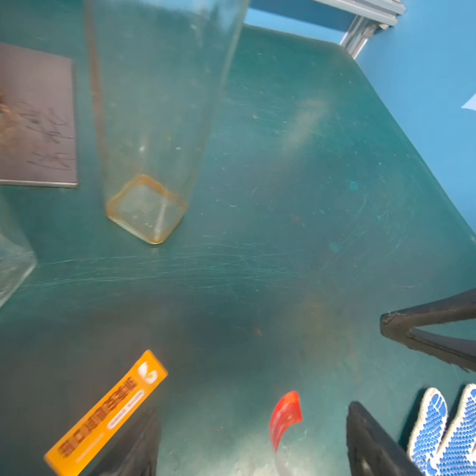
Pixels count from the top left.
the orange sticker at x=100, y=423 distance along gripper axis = 1.6 inches.
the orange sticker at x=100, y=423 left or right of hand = Left.
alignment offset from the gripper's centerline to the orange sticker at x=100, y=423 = 3.6 inches left, then 2.7 inches down.
